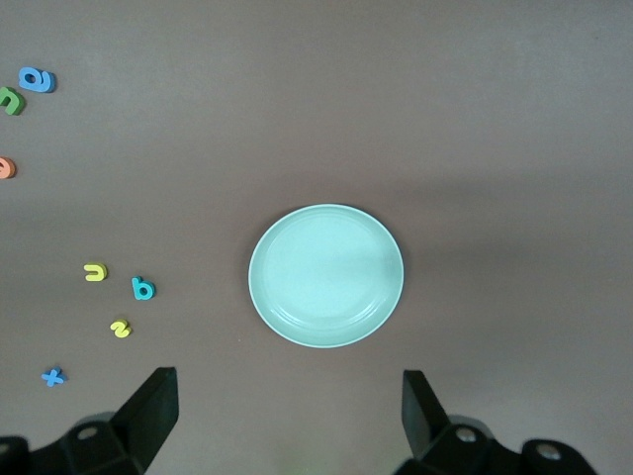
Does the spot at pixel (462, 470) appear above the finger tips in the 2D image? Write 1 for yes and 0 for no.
0

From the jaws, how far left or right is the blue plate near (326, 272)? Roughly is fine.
25mm to the right

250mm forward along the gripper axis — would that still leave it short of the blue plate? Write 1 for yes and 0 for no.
1

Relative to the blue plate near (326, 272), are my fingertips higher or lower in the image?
lower

